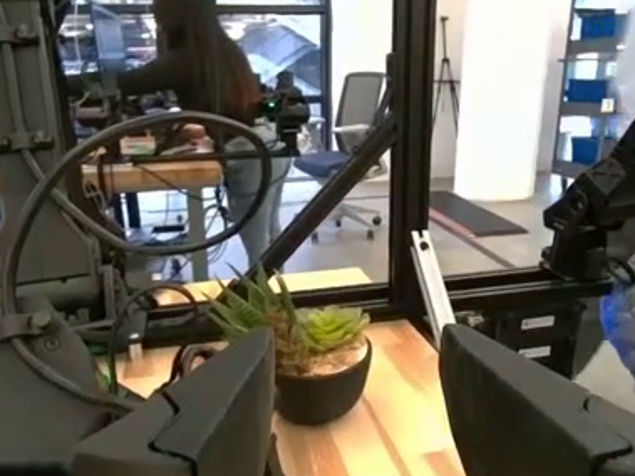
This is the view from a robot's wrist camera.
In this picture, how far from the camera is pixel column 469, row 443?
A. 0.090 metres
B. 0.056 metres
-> A
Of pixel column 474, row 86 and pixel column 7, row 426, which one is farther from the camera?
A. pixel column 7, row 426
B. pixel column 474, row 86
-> B
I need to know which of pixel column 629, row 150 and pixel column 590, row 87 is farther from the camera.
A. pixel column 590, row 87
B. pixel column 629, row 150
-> A
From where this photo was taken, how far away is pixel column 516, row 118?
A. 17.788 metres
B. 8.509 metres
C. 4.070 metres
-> C
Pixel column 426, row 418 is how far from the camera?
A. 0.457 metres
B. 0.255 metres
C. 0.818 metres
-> A
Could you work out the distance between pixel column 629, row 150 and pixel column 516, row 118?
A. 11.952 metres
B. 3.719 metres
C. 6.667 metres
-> B
